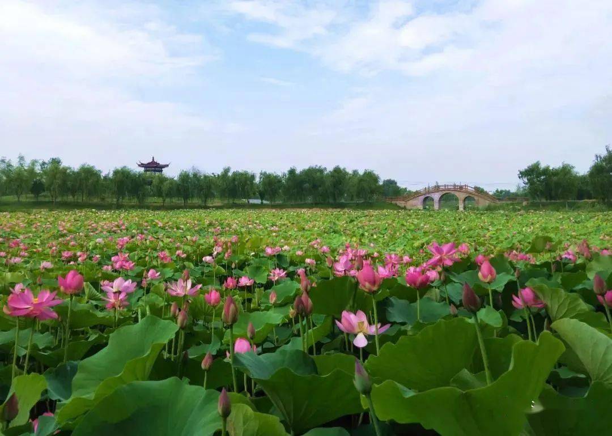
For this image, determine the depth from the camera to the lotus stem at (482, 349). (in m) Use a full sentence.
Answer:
The distance from the camera to the lotus stem at (482, 349) is 1.56 meters.
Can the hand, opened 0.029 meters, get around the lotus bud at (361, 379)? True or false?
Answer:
False.
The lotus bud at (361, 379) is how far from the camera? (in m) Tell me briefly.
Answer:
The depth of the lotus bud at (361, 379) is 1.46 meters.
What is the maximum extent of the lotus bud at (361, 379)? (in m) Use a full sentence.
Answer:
The longest side of the lotus bud at (361, 379) is approximately 0.10 meters.
